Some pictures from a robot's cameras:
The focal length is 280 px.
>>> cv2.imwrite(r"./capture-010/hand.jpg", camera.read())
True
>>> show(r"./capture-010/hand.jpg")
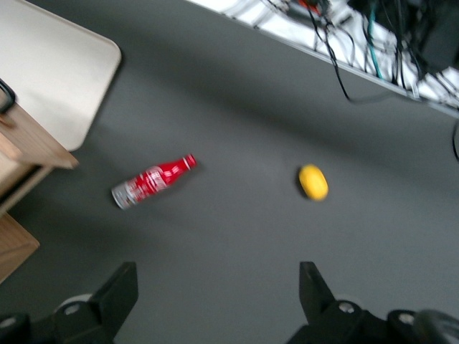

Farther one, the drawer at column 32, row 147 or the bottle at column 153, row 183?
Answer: The bottle.
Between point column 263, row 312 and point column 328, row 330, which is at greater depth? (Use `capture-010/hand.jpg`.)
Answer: Point column 263, row 312.
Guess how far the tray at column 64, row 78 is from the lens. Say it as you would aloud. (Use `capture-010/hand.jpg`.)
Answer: Sixty-two centimetres.
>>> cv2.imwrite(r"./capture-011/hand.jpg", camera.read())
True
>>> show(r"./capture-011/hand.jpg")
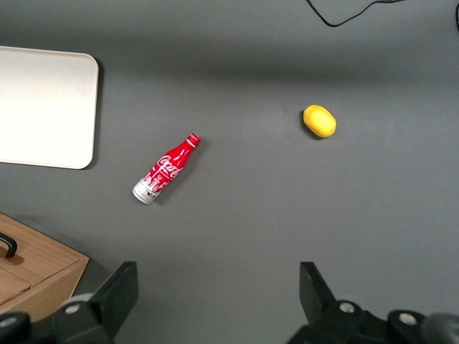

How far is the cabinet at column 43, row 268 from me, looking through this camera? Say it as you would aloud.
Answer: Fifty-six centimetres.
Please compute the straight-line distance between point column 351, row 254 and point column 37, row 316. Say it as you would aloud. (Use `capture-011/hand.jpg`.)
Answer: Sixty-nine centimetres.
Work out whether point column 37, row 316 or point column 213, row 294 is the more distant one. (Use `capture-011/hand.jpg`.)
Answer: Point column 213, row 294.
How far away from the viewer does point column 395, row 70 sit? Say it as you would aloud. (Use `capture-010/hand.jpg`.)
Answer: Sixty-nine centimetres.
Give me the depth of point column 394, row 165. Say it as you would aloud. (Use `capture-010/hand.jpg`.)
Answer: Sixty-nine centimetres.
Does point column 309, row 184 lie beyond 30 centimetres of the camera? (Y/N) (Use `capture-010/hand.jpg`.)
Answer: Y.
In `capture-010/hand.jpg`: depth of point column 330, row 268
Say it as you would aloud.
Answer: Sixty-eight centimetres.
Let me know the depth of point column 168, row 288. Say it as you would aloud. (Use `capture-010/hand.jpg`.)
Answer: Sixty-four centimetres.
